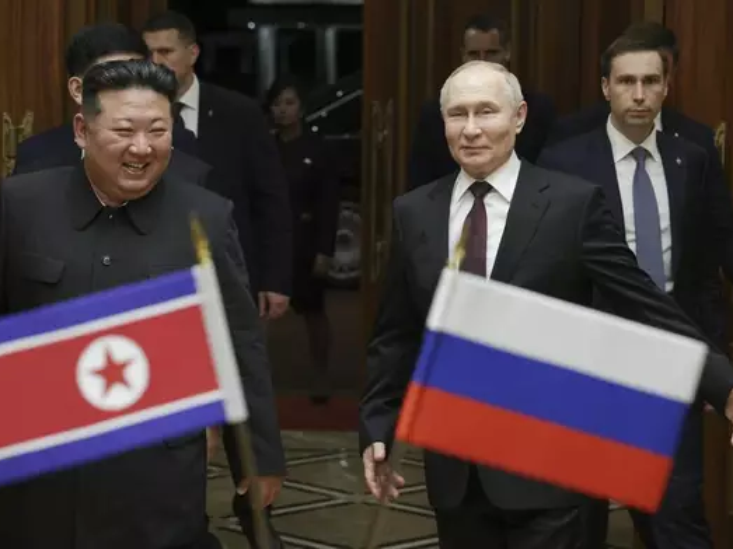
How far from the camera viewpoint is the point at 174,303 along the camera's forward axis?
9.20 ft

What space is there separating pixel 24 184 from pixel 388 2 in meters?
3.97

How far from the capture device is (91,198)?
10.6 ft

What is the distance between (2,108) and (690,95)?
2116 millimetres

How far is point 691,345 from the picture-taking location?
2.85 meters

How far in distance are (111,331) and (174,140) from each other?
1944 millimetres

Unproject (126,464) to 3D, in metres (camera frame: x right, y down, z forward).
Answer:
(-0.43, 0.34, 3.09)

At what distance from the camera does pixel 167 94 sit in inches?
126

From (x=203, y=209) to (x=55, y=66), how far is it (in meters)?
2.20

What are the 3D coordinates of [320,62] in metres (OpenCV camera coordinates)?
(-0.38, -1.74, 14.08)

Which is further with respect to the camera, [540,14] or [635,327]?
[540,14]

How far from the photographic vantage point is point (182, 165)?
165 inches

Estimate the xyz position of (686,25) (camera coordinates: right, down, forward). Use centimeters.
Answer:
(98, -76, 529)

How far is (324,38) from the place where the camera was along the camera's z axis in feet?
46.3

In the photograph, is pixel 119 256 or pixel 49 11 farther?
pixel 49 11

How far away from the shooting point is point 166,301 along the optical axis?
281cm

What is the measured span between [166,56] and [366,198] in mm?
2032

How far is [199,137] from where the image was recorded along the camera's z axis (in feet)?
18.1

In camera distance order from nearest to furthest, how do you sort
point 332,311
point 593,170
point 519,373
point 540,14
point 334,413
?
1. point 519,373
2. point 593,170
3. point 540,14
4. point 334,413
5. point 332,311

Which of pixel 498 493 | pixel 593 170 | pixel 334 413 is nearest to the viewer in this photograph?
pixel 498 493

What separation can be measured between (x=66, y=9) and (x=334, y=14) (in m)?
9.00

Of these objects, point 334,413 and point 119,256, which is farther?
point 334,413

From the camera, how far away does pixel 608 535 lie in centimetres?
594
